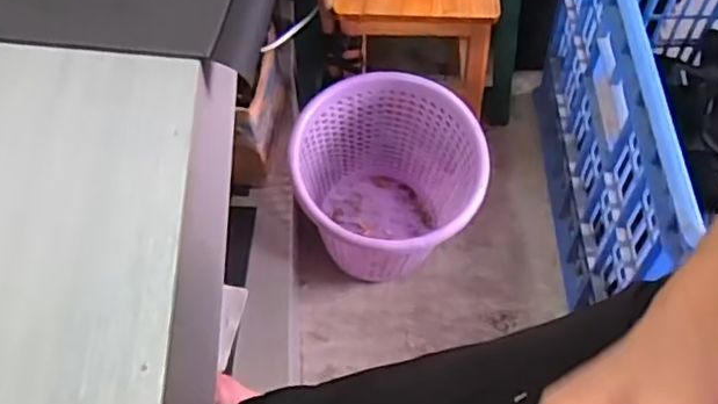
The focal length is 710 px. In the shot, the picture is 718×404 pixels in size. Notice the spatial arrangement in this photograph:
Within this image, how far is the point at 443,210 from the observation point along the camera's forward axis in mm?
1126

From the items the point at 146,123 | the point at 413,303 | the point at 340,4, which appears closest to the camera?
the point at 146,123

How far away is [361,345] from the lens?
1130 mm

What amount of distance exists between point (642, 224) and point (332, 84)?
475 millimetres

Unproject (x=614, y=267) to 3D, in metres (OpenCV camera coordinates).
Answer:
(0.344, 0.087, 0.939)

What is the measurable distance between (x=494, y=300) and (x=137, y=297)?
2.764ft

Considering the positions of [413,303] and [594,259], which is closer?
[594,259]

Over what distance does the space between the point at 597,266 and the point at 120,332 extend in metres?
0.767

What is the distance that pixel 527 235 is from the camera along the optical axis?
122.8 centimetres

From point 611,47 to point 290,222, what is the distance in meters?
0.500

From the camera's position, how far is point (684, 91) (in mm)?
1100

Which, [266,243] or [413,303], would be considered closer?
[266,243]

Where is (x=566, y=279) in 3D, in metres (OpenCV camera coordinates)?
(0.350, 0.128, 1.178)

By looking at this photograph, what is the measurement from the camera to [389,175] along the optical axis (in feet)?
4.018

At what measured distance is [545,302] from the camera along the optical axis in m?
1.154

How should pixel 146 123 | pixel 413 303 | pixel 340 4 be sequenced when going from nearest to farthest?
pixel 146 123, pixel 340 4, pixel 413 303

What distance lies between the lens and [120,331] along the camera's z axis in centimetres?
38.6

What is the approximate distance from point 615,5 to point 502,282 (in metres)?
0.490

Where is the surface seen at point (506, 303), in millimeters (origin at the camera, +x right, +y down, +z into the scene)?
(243, 165, 1155)

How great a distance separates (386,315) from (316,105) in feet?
1.203

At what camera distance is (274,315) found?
1.038 m

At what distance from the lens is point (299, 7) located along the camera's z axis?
4.025 feet
